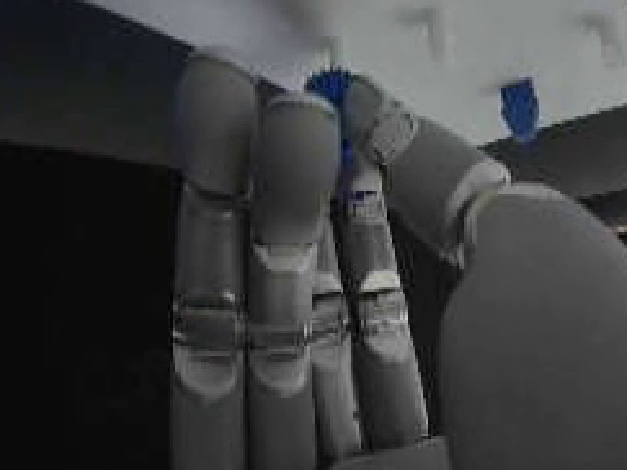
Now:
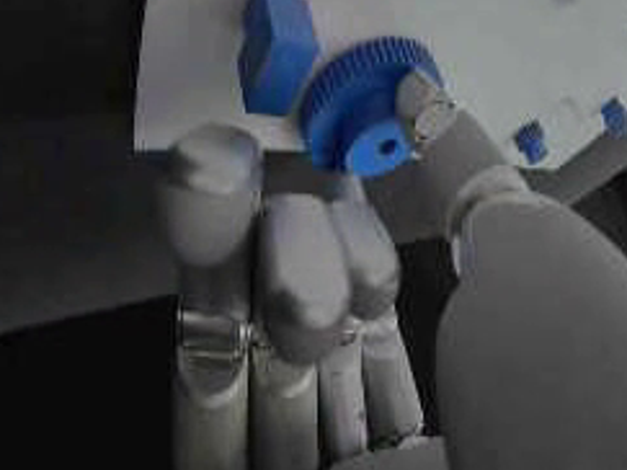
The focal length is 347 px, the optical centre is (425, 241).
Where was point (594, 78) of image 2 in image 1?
[488, 2]
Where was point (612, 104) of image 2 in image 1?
[523, 90]
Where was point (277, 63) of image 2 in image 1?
moved
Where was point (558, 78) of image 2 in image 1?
out of view
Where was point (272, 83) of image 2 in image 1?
moved
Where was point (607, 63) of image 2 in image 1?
out of view
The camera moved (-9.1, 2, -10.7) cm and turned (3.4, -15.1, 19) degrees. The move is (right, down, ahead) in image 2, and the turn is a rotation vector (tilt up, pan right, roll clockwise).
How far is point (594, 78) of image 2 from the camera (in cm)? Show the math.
Match in image 1: (488, 2)
Lens distortion: too large to triangulate
Depth ≈ 22.0 cm
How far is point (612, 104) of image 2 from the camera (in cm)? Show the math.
Match in image 1: (523, 90)
Lens distortion: too large to triangulate
Depth ≈ 26.7 cm
